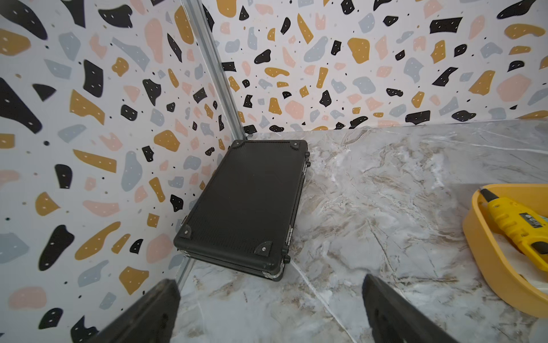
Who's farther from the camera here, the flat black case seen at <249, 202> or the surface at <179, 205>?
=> surface at <179, 205>
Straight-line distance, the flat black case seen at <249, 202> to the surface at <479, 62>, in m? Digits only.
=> 0.566
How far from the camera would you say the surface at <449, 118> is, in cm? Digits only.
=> 50.2
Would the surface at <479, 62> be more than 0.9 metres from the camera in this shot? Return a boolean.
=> False
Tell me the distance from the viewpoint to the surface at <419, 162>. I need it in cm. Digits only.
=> 42.5
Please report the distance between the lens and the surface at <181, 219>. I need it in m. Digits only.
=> 0.443
